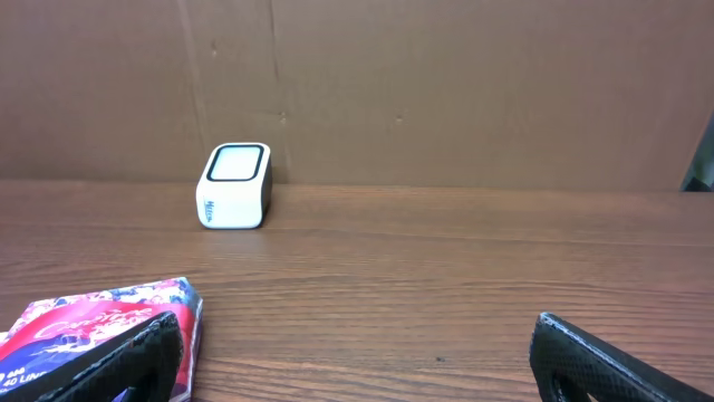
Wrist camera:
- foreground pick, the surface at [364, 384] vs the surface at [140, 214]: surface at [364, 384]
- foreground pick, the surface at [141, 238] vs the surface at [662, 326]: surface at [662, 326]
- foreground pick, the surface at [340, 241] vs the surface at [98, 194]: surface at [340, 241]
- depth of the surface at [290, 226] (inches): 20.2
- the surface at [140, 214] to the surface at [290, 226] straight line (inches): 9.4
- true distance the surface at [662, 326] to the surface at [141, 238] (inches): 23.5
